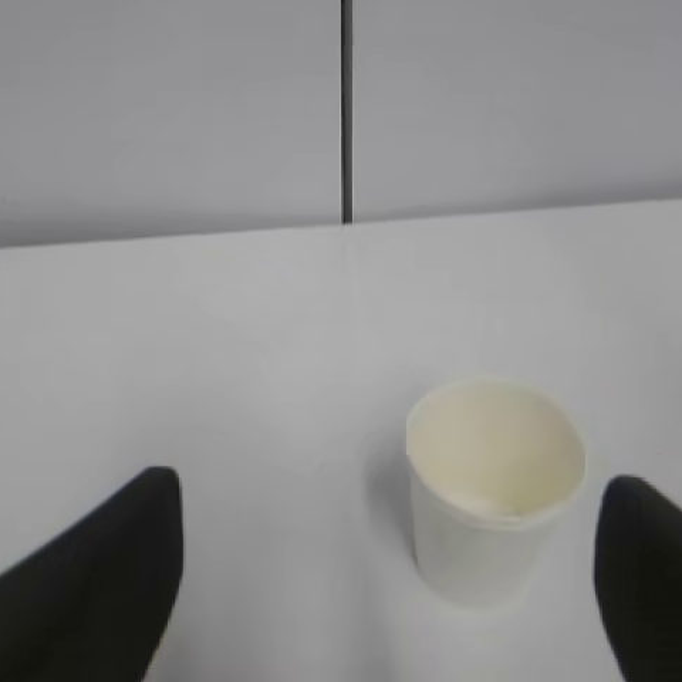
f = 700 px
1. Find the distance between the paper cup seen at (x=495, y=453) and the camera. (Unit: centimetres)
32.2 centimetres
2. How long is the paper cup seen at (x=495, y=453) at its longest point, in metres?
0.092 metres
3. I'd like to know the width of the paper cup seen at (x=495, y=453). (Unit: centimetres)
6.5 centimetres
